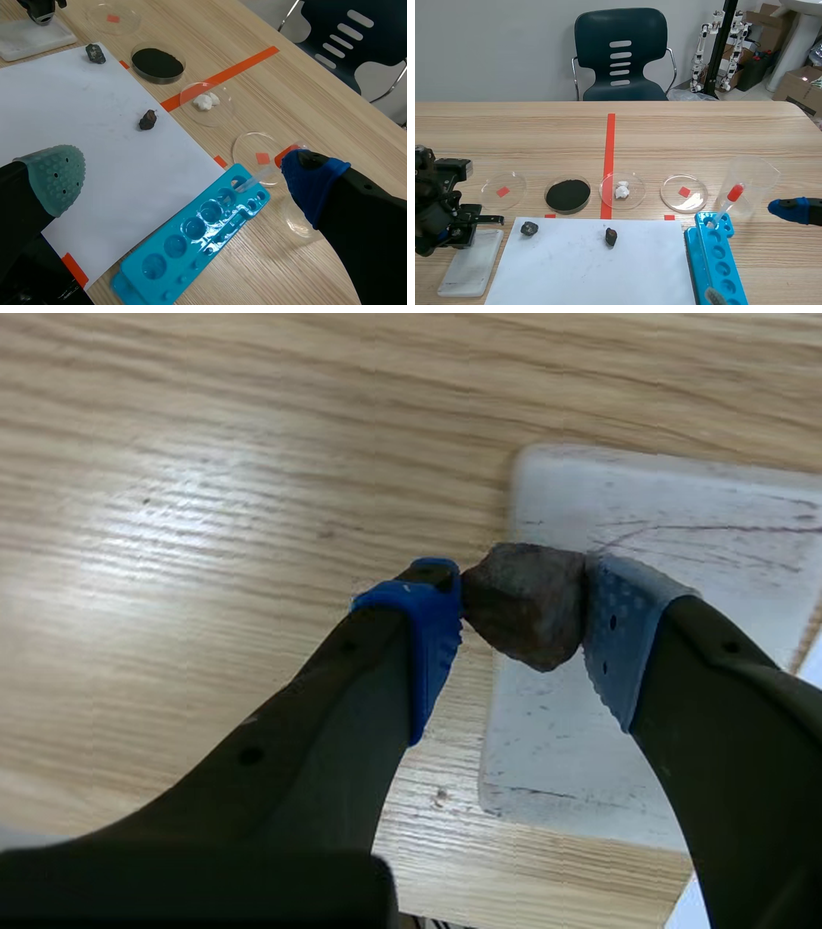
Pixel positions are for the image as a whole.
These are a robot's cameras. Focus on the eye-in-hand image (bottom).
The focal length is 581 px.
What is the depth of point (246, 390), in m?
0.120
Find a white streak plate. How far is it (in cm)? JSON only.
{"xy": [705, 562], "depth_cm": 10.9}
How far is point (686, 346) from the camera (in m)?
0.102
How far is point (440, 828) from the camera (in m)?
0.179
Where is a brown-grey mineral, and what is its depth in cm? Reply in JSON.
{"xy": [529, 603], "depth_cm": 12.4}
